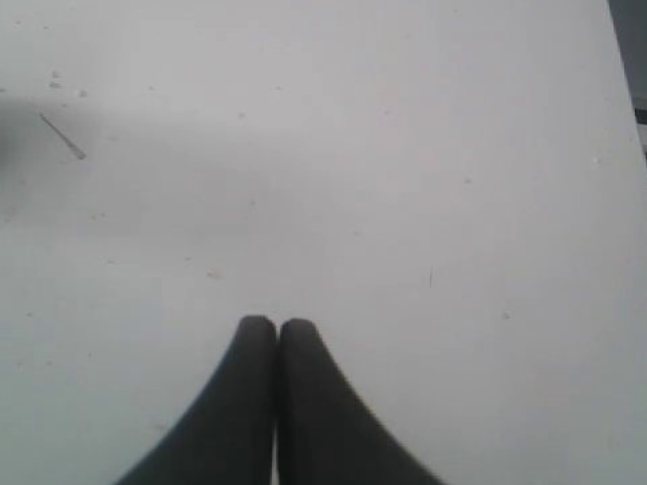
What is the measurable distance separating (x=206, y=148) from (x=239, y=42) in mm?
87

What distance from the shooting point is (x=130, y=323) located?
12.68 inches

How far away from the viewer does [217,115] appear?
0.390 m

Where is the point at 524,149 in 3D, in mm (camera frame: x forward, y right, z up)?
(417, 125, 58)

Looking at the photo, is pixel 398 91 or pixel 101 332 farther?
pixel 398 91

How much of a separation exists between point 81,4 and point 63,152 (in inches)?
4.57

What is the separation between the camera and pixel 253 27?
1.409 feet

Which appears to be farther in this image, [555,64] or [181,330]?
[555,64]

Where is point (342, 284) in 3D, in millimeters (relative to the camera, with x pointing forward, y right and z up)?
(352, 10, -22)

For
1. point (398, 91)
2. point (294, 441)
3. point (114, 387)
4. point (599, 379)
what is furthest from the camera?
point (398, 91)

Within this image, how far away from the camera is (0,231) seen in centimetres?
33.3

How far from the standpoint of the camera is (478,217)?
1.270ft

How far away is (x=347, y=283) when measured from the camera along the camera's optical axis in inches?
13.90

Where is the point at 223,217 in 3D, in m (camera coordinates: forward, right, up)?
(0.359, -0.055, 0.014)

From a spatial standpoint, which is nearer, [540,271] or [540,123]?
[540,271]

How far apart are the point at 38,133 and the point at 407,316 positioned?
0.228 meters

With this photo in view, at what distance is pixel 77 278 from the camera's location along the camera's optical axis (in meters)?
0.328

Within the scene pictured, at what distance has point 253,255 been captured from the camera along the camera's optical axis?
0.351m

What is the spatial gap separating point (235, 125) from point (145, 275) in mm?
109

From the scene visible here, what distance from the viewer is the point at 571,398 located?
344 mm

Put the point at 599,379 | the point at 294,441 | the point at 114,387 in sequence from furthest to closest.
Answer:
the point at 599,379 → the point at 114,387 → the point at 294,441

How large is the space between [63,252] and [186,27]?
0.572ft

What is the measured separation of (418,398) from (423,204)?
0.113m
